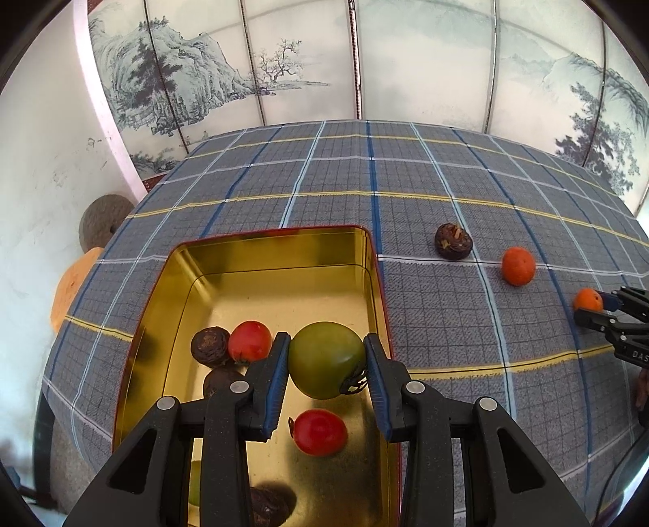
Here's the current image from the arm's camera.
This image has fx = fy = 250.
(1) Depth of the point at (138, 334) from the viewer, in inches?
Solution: About 5.7 in from the camera.
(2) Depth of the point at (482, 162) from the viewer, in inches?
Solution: About 14.0 in from the camera.
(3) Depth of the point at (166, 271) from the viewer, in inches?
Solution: About 7.2 in from the camera.
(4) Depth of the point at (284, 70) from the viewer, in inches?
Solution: About 29.0 in from the camera.
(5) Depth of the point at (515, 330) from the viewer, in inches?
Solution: About 6.6 in from the camera.
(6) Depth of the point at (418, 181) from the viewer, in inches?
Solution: About 12.3 in from the camera.
